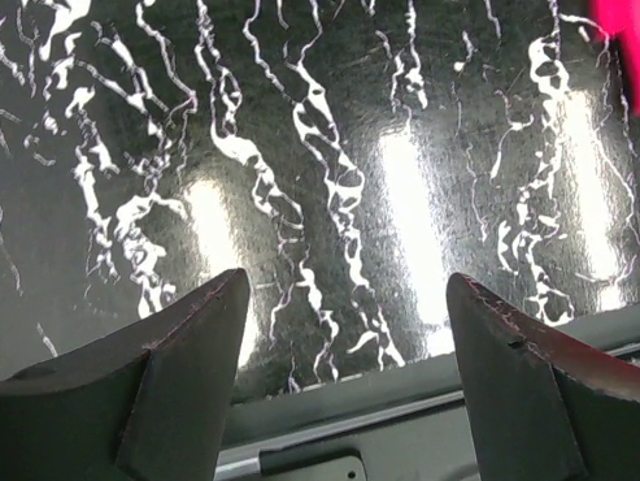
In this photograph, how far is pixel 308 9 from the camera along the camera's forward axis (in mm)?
322

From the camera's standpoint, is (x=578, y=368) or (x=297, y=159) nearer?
(x=578, y=368)

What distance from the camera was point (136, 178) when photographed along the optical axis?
13.30 inches

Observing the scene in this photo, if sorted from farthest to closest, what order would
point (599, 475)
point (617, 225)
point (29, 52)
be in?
1. point (617, 225)
2. point (29, 52)
3. point (599, 475)

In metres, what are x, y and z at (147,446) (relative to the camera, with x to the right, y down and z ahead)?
(-0.026, 0.032, 0.081)

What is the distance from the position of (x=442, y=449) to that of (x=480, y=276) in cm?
13.2

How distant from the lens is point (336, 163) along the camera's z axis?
1.114 feet

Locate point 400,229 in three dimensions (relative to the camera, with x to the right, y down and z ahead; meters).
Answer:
(0.056, -0.008, 0.348)

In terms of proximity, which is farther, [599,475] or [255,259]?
[255,259]

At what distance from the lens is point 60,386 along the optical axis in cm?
6.4

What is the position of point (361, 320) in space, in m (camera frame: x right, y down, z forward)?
(0.030, 0.056, 0.359)

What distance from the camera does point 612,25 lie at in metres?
0.327

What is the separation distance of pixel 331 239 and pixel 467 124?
122 millimetres

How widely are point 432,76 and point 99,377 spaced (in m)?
0.308

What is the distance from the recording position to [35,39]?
322 millimetres

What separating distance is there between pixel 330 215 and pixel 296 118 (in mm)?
68

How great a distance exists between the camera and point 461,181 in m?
0.344

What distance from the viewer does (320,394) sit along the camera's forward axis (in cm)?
37.1

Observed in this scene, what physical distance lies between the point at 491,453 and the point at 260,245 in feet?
0.838

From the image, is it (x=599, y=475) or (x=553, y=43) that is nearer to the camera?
(x=599, y=475)

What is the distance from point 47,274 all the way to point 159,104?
0.444 ft

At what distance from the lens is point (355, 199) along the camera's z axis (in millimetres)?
344

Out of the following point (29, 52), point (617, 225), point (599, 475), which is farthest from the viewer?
point (617, 225)
